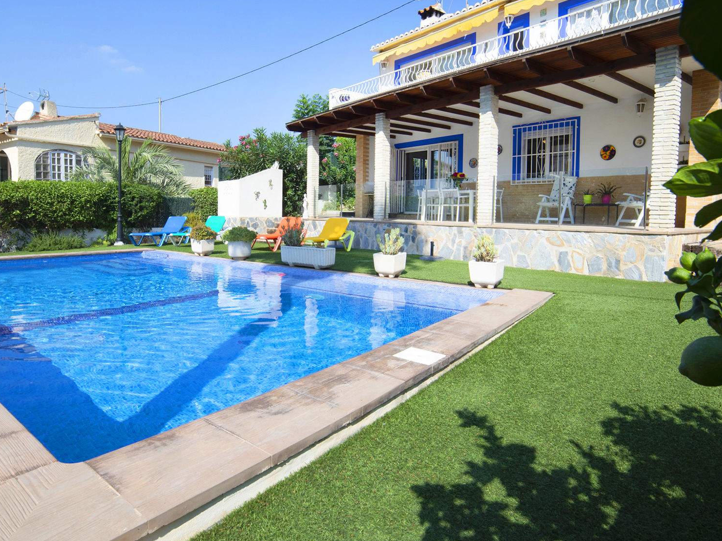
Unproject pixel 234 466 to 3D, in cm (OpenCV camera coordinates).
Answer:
(-70, 106, 265)

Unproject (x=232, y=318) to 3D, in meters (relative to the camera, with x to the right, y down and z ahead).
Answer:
(-2.10, 0.76, 7.74)

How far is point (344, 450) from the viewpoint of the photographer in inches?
126

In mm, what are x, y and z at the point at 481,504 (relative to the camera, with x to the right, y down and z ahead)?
(622, 1234, 2731)

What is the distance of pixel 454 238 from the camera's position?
1299 centimetres

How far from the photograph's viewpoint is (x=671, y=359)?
503cm

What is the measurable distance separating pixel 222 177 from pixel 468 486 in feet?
90.8

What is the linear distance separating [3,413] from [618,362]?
5192 mm

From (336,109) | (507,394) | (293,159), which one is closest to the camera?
(507,394)

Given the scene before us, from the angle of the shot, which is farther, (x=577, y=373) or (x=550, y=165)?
(x=550, y=165)

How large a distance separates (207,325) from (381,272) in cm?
391

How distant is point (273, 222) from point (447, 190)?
732 centimetres

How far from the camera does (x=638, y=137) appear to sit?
44.0ft

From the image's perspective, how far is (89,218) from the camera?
53.8 feet

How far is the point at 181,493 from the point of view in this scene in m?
2.39

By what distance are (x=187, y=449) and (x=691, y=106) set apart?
1362cm

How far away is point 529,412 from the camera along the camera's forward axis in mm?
3870

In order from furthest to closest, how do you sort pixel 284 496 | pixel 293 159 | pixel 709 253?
pixel 293 159
pixel 284 496
pixel 709 253

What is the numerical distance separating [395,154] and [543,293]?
12.5 metres

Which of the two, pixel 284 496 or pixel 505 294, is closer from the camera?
pixel 284 496

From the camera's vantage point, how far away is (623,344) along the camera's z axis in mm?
5487

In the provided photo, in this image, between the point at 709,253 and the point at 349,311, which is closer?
the point at 709,253

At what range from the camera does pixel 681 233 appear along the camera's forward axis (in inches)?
391
